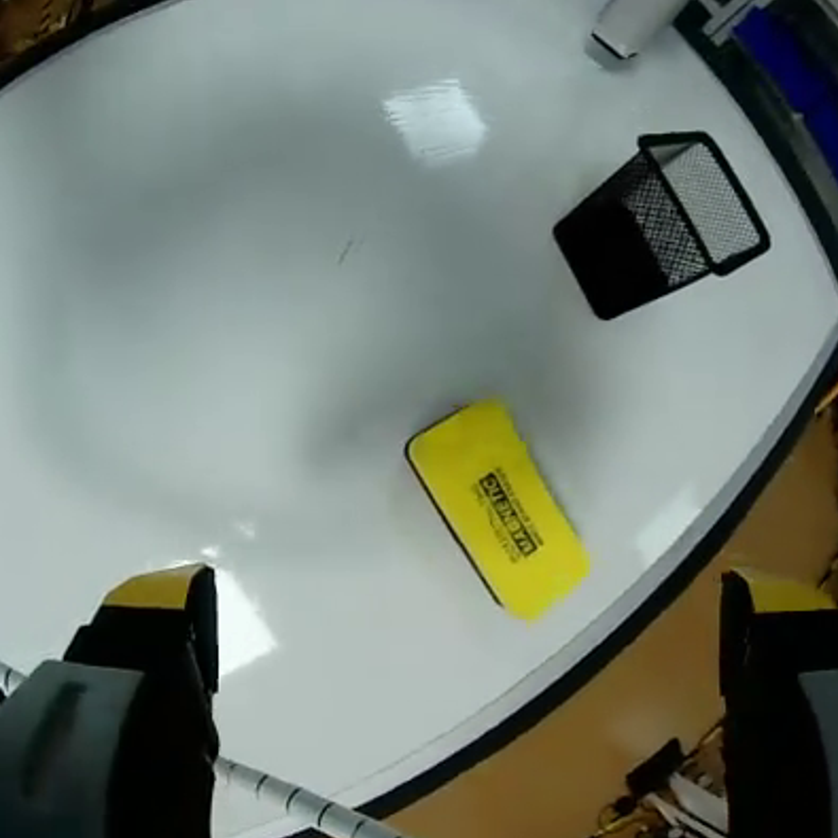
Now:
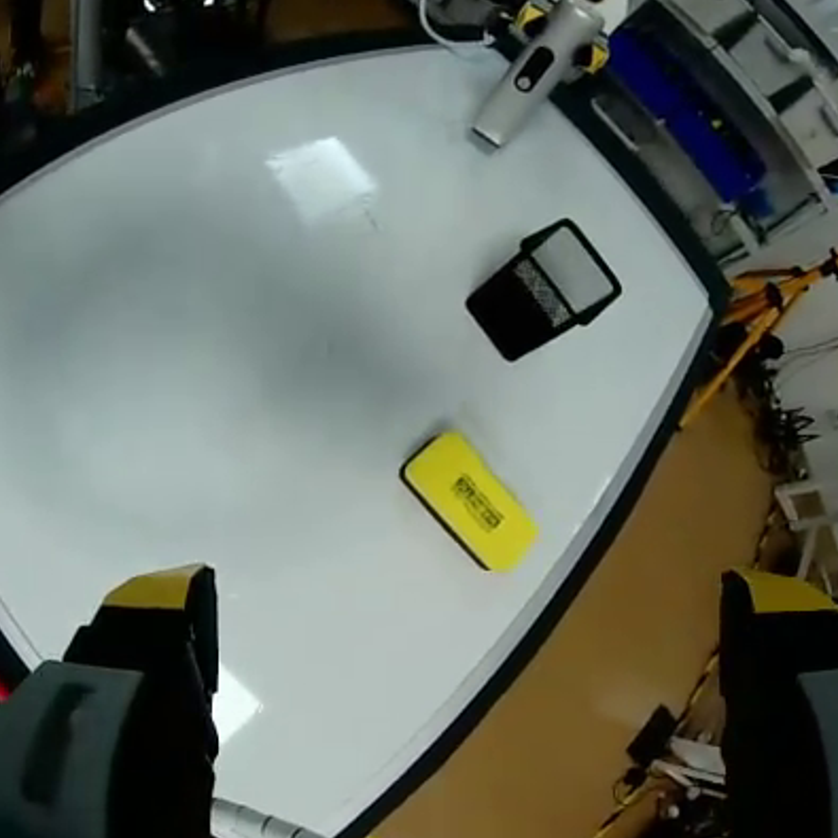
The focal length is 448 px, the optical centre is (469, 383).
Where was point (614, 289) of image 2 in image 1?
[761, 241]
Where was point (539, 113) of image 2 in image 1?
[670, 41]
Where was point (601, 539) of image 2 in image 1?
[671, 586]
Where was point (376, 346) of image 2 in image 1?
[414, 263]
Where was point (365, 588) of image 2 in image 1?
[323, 596]
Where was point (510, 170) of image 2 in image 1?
[633, 92]
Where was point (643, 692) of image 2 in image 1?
[660, 720]
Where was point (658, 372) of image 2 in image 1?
[784, 378]
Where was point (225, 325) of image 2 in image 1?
[216, 210]
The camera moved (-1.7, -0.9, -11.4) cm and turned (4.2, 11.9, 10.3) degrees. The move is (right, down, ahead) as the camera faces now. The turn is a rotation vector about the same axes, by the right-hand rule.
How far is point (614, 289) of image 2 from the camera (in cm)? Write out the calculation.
In image 1: (761, 241)
Lens distortion: too large to triangulate
Depth by eye ≈ 35.4 cm
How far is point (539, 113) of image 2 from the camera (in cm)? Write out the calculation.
In image 1: (670, 41)
Lens distortion: too large to triangulate
Depth by eye ≈ 58.0 cm
